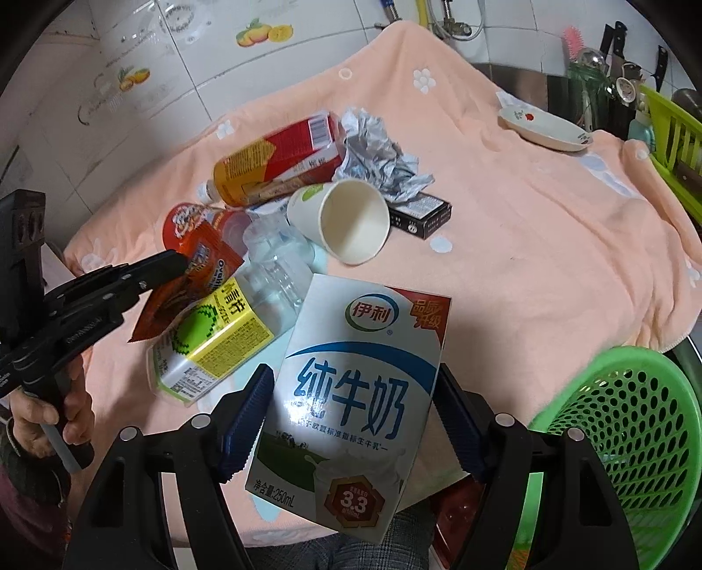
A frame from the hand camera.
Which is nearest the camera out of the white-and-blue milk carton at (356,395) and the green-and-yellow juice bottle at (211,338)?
white-and-blue milk carton
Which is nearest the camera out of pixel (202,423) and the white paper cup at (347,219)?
pixel (202,423)
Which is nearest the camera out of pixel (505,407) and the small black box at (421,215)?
pixel (505,407)
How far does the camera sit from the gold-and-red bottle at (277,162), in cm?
22.2
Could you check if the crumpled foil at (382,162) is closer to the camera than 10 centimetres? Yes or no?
no
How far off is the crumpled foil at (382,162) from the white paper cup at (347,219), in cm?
5.8
